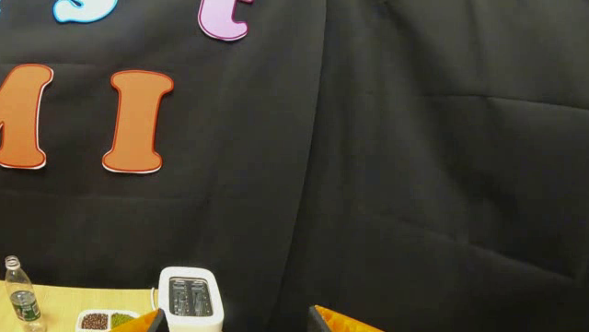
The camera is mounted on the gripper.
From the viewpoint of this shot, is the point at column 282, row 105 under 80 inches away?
Yep.
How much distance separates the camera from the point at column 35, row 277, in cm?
Approx. 49.6 centimeters.
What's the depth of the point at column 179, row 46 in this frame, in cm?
Approx. 63.2 centimeters.
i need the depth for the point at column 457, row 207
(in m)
Approx. 0.577 meters.
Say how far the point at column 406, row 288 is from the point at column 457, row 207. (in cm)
Approx. 24.2 centimeters.
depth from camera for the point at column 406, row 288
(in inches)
Approx. 24.1 inches.
